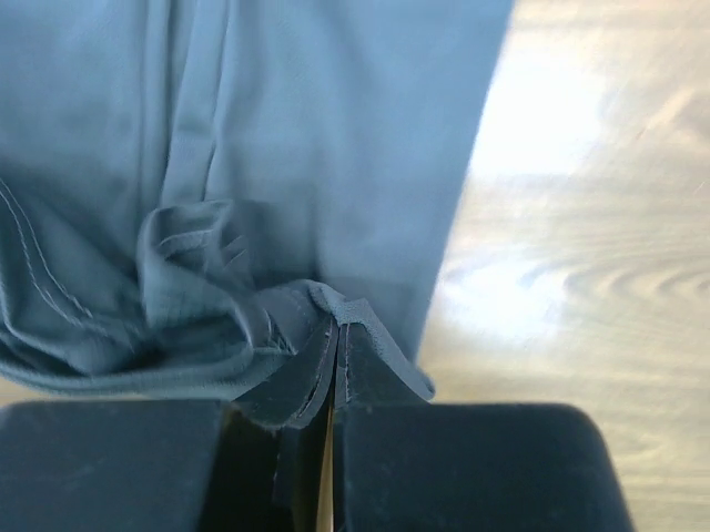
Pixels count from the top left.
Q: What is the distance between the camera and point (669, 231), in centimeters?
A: Approximately 17.7 cm.
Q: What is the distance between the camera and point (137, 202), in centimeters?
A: Approximately 17.1 cm.
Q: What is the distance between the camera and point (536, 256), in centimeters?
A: Approximately 18.1 cm.
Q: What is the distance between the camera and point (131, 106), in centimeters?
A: Approximately 16.5 cm.
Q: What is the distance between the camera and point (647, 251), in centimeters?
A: Approximately 17.9 cm.
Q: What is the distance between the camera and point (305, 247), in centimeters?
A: Approximately 17.6 cm.
